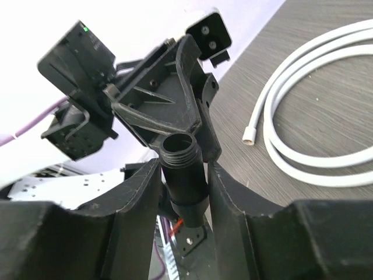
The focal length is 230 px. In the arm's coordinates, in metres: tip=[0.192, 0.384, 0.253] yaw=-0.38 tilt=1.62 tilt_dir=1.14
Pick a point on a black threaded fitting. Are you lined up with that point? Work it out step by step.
Black threaded fitting: at (184, 168)
Spot straight below the gripper: (329, 252)
Error right in the picture ~ 0.019 m (measured in the arm's xy plane; from this camera angle, the point appears left of the landing spot)
Error up in the picture ~ -0.020 m (measured in the arm's xy plane; from this camera angle, the point appears above the landing spot)
Picture right, in the arm's axes = (cos(yaw), sin(yaw)) = (cos(-0.38), sin(-0.38)) = (0.929, -0.371)
Picture up, in the arm's axes = (-sin(yaw), cos(yaw)) = (0.371, 0.929)
Move = error right * picture right + error up * picture up = 0.019 * (0.929, -0.371) + (-0.020) * (0.371, 0.929) = (0.010, -0.026) m
New position = tip + move = (0.192, 0.384) + (0.010, -0.026) = (0.202, 0.358) m
Distance to move = sqrt(0.010**2 + (-0.026)**2) = 0.028 m
Lined up (within 0.02 m)? 0.028 >= 0.02, so no
